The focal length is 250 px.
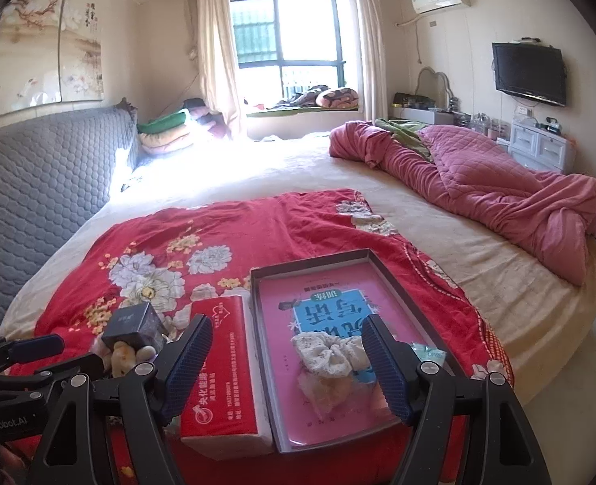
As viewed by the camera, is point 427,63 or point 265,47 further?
point 265,47

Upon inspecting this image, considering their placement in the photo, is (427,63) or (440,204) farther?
(427,63)

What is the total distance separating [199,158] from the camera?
4.974 ft

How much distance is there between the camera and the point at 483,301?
0.349 metres

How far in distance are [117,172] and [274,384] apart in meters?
1.545

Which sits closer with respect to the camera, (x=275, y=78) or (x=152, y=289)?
(x=152, y=289)

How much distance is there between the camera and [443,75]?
213.4 cm

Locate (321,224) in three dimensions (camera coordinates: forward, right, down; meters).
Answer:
(0.578, 0.054, -0.041)

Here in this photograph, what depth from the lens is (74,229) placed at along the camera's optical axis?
77.1 cm

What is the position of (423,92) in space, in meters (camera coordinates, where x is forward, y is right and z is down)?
(2.667, 1.731, -2.060)

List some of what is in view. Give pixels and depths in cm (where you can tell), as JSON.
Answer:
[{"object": "red tissue pack", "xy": [221, 363], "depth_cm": 21.7}, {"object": "shallow grey tray", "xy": [274, 359], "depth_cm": 30.5}, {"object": "dark gift box", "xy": [133, 326], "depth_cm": 28.1}, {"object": "white lace scrunchie", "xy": [330, 353]}, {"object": "pink quilt", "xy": [476, 185], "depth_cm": 61.2}, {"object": "grey padded headboard", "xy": [30, 200]}]

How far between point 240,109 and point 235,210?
2187 millimetres

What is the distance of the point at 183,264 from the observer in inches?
20.49

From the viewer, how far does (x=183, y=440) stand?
14.7cm

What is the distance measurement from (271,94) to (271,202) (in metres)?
3.167

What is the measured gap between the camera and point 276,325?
357mm

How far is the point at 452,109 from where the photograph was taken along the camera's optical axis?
2.189m

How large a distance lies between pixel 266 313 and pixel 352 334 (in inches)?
5.37
